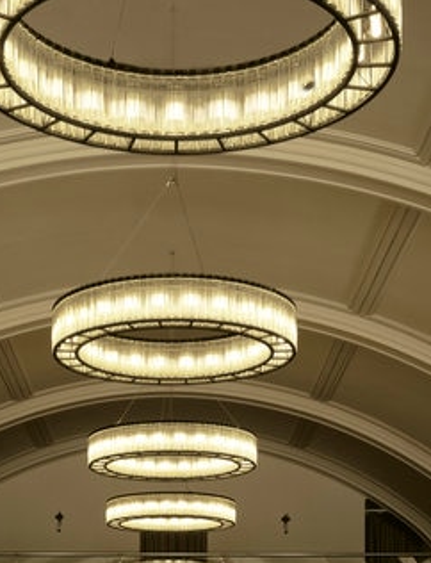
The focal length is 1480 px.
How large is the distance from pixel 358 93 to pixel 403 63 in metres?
3.42

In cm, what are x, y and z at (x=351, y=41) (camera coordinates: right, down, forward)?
(74, -130, 802)

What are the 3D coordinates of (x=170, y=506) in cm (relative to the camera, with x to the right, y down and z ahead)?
(-66, 326, 2152)

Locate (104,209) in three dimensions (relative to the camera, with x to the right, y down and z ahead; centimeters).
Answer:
(-120, -78, 1597)

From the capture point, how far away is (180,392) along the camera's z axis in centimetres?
2545

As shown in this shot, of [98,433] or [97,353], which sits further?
[98,433]

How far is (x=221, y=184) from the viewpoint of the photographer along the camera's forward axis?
1552cm

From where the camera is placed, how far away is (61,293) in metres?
18.7

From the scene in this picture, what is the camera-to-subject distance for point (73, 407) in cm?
2492

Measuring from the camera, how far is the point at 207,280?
493 inches

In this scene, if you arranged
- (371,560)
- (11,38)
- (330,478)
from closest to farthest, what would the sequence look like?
1. (11,38)
2. (371,560)
3. (330,478)

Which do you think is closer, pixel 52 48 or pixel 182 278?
pixel 52 48

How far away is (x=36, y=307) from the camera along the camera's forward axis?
18.8 m

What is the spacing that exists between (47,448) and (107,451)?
37.6 ft

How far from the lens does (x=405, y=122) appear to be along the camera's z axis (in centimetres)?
1334

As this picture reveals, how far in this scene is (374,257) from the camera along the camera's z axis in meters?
16.8

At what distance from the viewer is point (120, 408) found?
2716cm

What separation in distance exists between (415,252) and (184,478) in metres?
4.23

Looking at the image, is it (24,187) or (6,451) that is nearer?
(24,187)

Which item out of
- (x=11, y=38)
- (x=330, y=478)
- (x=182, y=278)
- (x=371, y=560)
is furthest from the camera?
(x=330, y=478)

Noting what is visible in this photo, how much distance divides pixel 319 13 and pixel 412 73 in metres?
1.33

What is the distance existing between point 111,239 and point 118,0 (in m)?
5.85

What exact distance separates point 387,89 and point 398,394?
10460 mm
